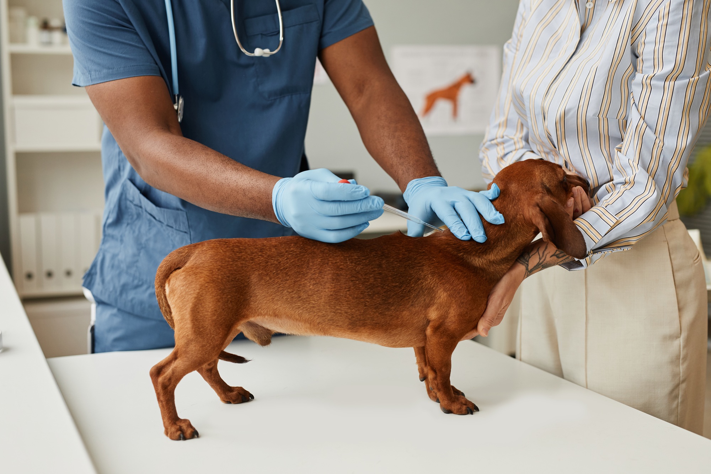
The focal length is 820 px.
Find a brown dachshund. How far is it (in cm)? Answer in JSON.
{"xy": [353, 291], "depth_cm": 125.0}
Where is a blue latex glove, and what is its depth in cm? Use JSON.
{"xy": [324, 206], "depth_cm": 124.2}
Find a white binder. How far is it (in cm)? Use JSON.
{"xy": [28, 254], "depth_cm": 322.0}
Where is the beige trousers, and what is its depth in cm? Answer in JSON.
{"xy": [625, 324], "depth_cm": 149.6}
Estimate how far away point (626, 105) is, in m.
1.439
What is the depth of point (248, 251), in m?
1.240
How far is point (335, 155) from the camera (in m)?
3.744
